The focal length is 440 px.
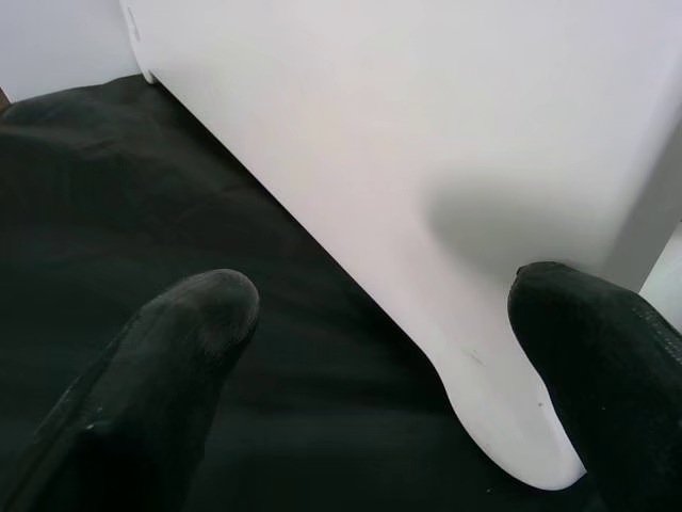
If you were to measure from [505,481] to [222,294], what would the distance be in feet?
0.44

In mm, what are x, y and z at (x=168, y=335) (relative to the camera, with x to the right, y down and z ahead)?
(-27, 13, 68)

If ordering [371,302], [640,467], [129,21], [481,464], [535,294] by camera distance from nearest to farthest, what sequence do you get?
[640,467], [535,294], [481,464], [371,302], [129,21]

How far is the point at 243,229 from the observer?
10.30 inches

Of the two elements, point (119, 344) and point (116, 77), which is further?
point (116, 77)

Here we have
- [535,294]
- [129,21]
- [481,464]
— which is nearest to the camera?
[535,294]

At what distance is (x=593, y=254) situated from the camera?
94 mm

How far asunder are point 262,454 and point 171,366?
11.3cm

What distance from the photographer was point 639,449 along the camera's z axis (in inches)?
2.37

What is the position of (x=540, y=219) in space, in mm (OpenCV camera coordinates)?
(46, -8, 101)

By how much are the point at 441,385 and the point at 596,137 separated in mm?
125

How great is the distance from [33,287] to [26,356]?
0.05 metres

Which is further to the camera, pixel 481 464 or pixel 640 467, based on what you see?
pixel 481 464

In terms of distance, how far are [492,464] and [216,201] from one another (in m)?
0.22

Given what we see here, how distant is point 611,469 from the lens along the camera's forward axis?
0.07 metres

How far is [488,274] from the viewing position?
123 millimetres

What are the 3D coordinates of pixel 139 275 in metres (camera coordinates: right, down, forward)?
(-0.111, 0.011, 0.237)

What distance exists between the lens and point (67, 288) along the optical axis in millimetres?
231

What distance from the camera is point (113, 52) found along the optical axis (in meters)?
0.44

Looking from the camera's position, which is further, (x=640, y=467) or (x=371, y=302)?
(x=371, y=302)

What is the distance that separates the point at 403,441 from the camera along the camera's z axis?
0.542 feet

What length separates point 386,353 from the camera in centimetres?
19.4

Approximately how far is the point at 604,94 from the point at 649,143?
0.01 m
